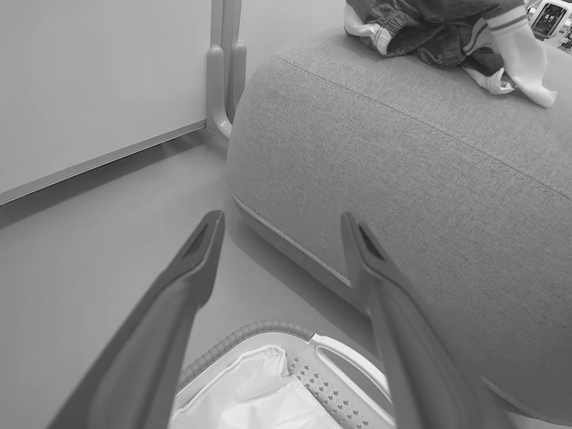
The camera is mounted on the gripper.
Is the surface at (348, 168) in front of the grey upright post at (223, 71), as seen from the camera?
Yes

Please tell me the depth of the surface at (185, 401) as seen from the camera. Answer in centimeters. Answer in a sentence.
Relative to the camera, the surface at (185, 401) sits at a depth of 25.2 centimeters.

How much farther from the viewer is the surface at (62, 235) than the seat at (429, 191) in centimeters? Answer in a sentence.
How much farther the surface at (62, 235) is than the seat at (429, 191) from the camera: 18.9 centimeters.

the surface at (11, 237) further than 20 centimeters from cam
Yes

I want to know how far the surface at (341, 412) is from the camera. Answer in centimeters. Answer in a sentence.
The surface at (341, 412) is at a depth of 30.7 centimeters.

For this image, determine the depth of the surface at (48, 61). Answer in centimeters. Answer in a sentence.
The z-distance from the camera to the surface at (48, 61) is 35.9 centimeters.

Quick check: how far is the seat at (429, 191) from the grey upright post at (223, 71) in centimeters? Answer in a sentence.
From the seat at (429, 191) to the grey upright post at (223, 71) it is 52.8 centimeters.

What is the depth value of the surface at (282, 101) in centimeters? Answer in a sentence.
The camera sees the surface at (282, 101) at a depth of 32.7 centimeters.

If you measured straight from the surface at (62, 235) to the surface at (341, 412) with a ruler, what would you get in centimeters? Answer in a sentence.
The actual distance between the surface at (62, 235) and the surface at (341, 412) is close to 48.9 centimeters.

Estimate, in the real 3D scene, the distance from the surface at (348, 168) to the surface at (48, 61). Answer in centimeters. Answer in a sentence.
Going straight from the surface at (348, 168) to the surface at (48, 61) covers 42.1 centimeters.

